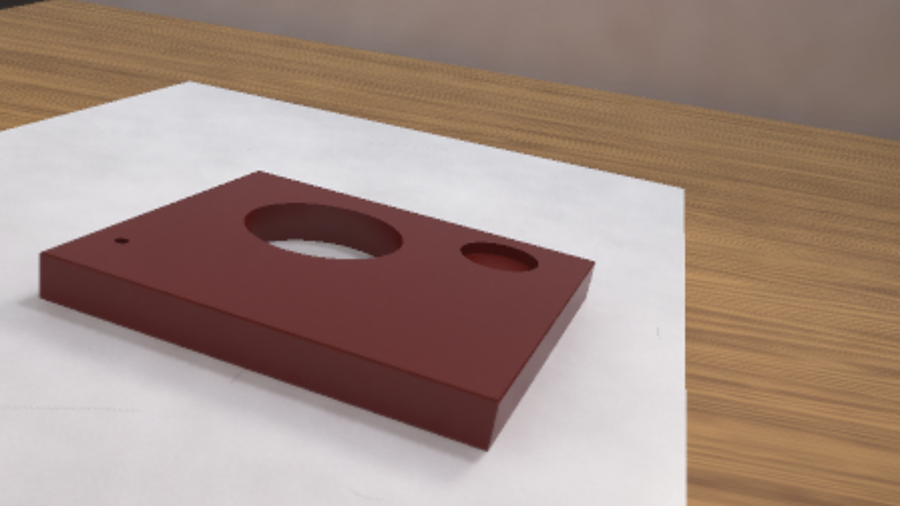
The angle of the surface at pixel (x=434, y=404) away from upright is 0 degrees.
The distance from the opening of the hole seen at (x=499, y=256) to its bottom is 4mm.
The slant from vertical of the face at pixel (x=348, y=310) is 90 degrees.
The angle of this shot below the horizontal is 19 degrees.
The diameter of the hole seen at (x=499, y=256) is 24mm.
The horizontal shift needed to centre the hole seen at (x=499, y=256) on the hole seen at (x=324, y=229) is 54mm.
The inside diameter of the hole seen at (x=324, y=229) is 49mm.
